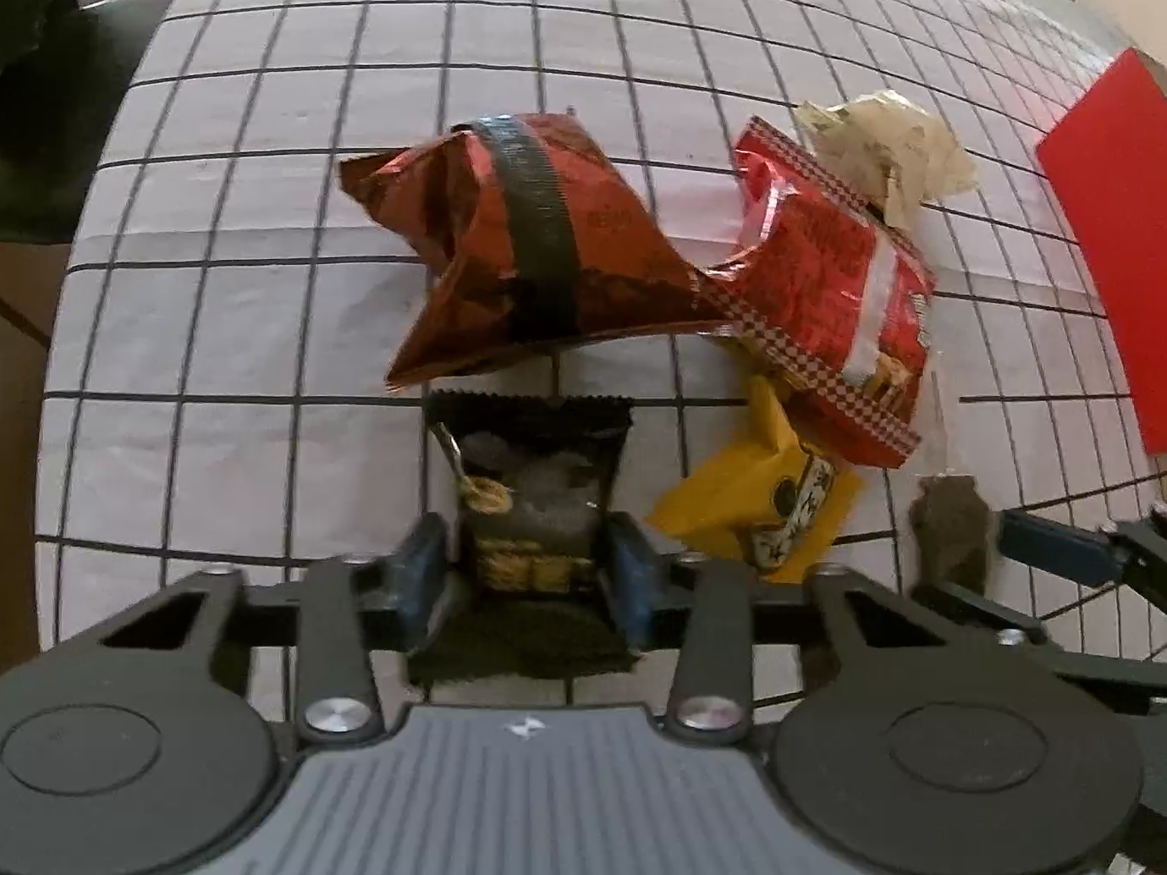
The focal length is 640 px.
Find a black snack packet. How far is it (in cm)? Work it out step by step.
Position in the image: (533, 464)
Endpoints: (521, 596), (528, 397)
Span in pixels = sqrt((528 - 521)^2 + (596 - 397)^2) = 199 px
Actual span: about 4.8 cm
Depth = focal length * actual span / span in pixels = 640 * 4.8 / 199 = 15.4 cm
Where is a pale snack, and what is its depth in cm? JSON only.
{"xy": [881, 143], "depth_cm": 20.9}
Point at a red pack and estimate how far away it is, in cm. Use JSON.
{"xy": [825, 292], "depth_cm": 18.3}
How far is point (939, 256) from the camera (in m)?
0.242
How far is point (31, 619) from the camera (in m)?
0.753
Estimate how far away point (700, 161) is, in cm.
23.9
